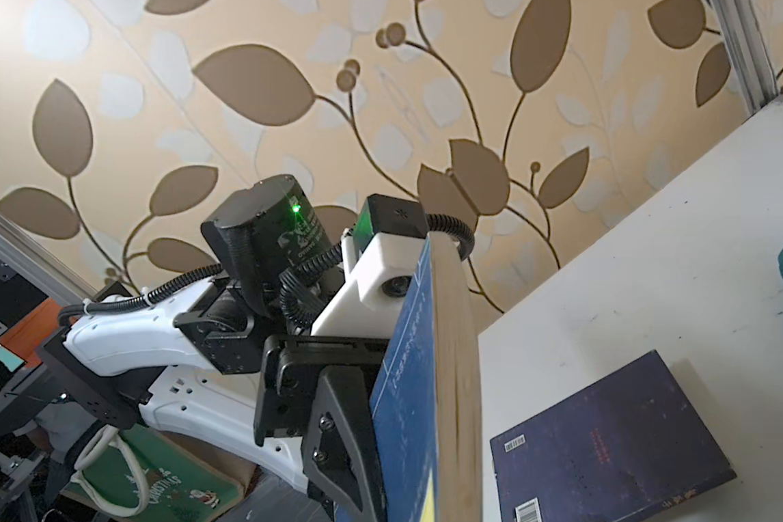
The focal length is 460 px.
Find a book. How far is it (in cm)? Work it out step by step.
Position in the image: (620, 453)
Opposite edges: (501, 517), (696, 412)
Size in the image = sqrt((696 - 501)**2 + (517 - 412)**2) = 221 px
Actual size ~ 20.4 cm
Depth = focal length * actual size / size in the image = 460 * 20.4 / 221 = 42.5 cm
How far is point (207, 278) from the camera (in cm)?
36.9
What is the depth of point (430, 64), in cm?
66.0
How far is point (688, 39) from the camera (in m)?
0.702
